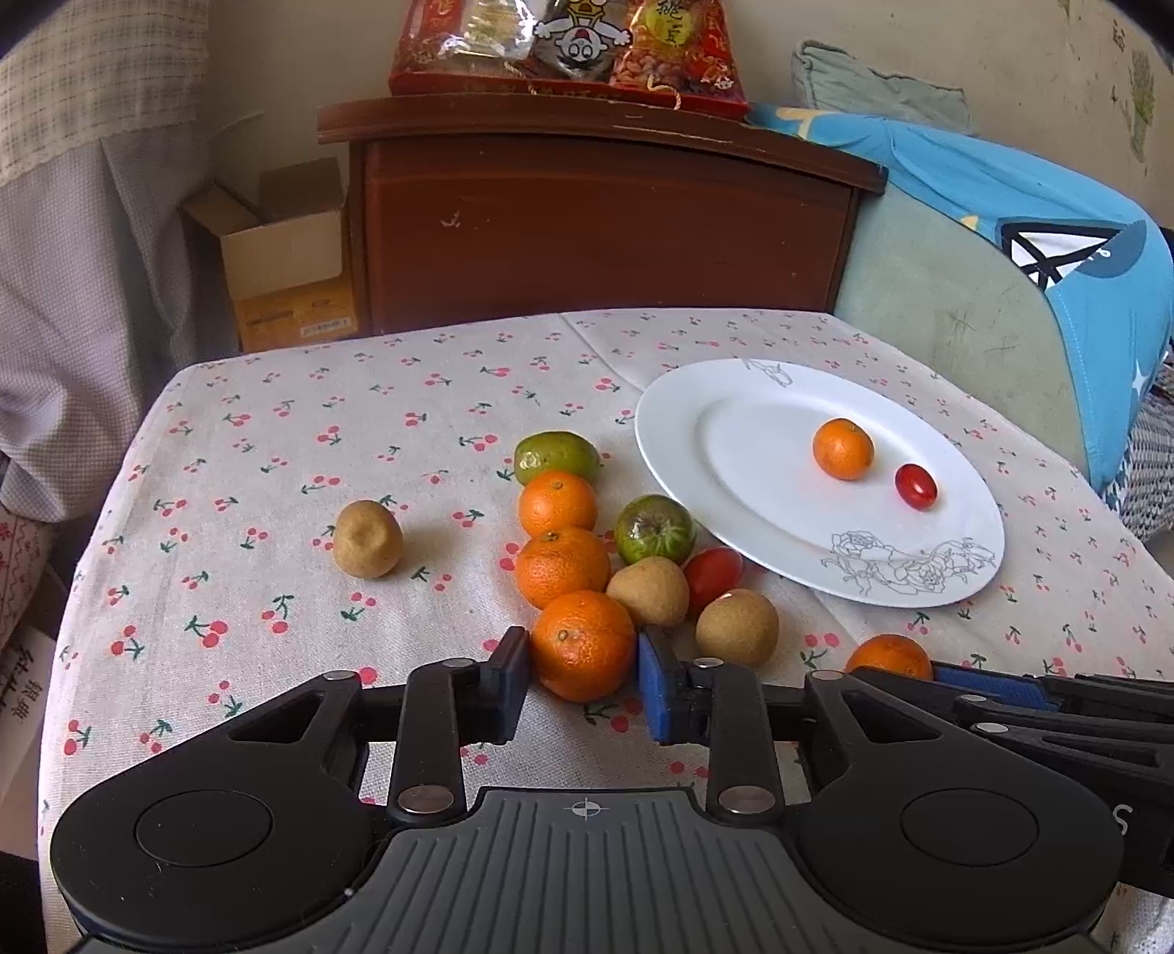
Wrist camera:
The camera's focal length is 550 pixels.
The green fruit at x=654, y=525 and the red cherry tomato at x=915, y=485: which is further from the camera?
The more distant is the red cherry tomato.
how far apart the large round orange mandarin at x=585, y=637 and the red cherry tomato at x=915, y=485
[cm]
Estimated: 19.6 cm.
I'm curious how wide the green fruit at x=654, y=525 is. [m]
roughly 0.029 m
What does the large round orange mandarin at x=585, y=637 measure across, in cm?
2.9 cm or so.
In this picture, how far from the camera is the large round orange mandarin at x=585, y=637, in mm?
It's roughly 144 mm from the lens.
